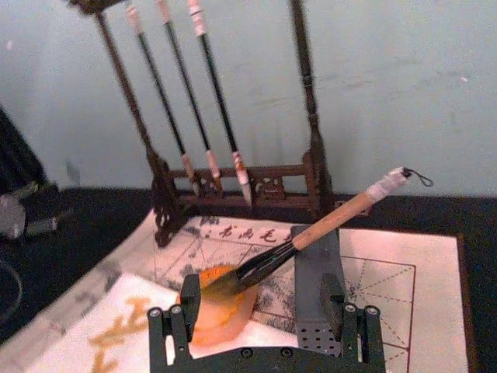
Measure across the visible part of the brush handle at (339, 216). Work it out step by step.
Actual size ~ 11.3 cm
Endpoints: (295, 247), (405, 172)
Size in pixels = sqrt((405 - 295)**2 + (247 - 172)**2) = 133 px
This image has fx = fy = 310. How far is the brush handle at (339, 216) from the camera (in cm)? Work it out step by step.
Distance from the camera = focal length * actual size / size in pixels = 310 * 11.3 / 133 = 26.3 cm
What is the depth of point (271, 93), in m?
0.460
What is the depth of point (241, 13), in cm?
41.7
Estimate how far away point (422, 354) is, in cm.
24.4
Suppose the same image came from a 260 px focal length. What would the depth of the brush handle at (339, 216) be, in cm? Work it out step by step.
Distance from the camera = focal length * actual size / size in pixels = 260 * 11.3 / 133 = 22.1 cm
